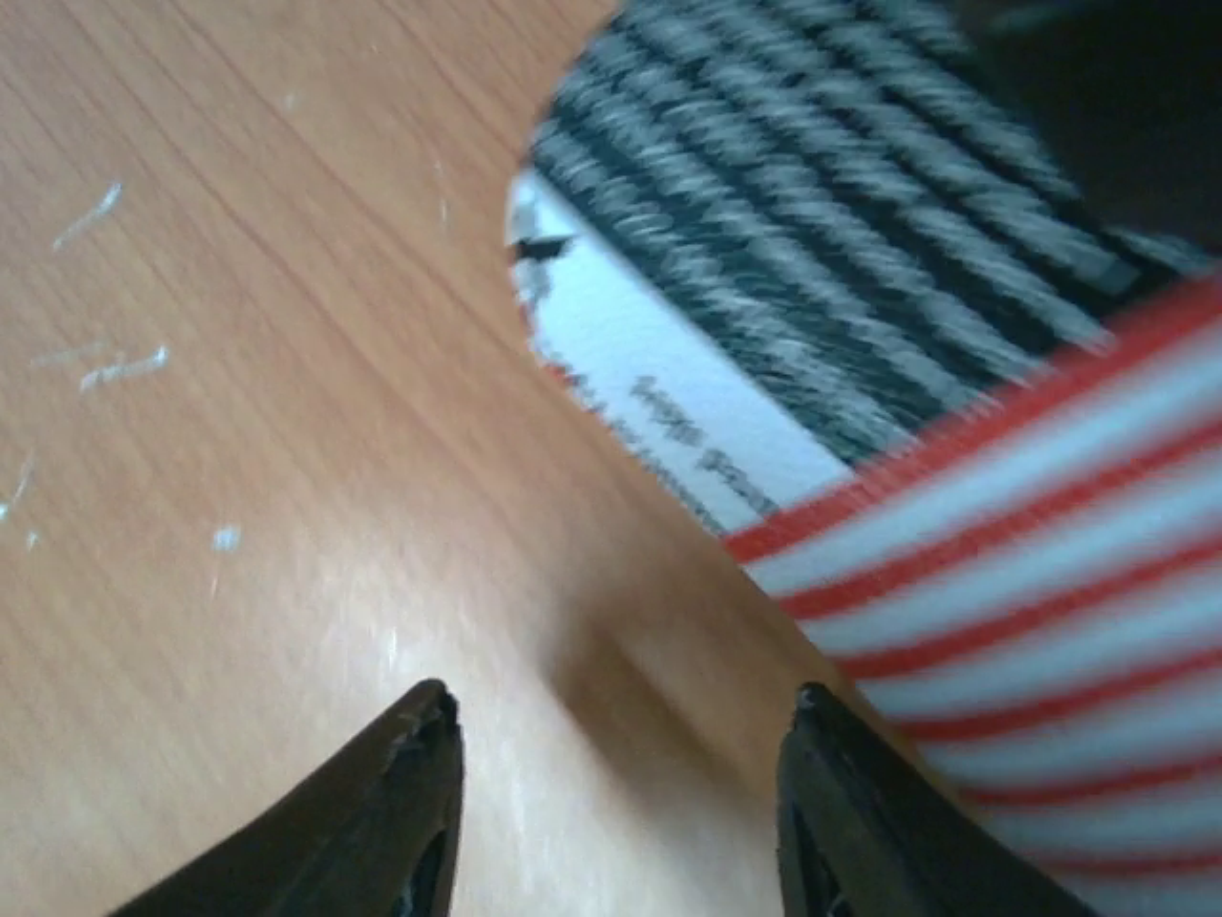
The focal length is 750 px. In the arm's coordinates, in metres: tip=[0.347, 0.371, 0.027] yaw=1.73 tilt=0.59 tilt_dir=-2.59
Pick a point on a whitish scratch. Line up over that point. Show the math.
Whitish scratch: pixel (107, 201)
Spot straight below the gripper: (644, 685)
Offset right in the picture ≈ -0.099 m
Offset up in the picture ≈ 0.083 m
Picture right, in the arm's axes = (cos(yaw), sin(yaw)) = (cos(1.73), sin(1.73)) = (-0.159, 0.987)
Picture up, in the arm's axes = (-sin(yaw), cos(yaw)) = (-0.987, -0.159)
Move = offset right × picture right + offset up × picture up = -0.099 × (-0.159, 0.987) + 0.083 × (-0.987, -0.159) = (-0.066, -0.111) m
Goal = tip + move = (0.347, 0.371) + (-0.066, -0.111) = (0.281, 0.260) m
Length of the move = √((-0.066)² + (-0.111)²) = 0.129 m
Lined up to begin with (within 0.02 m)? 0.129 ≥ 0.02, so no
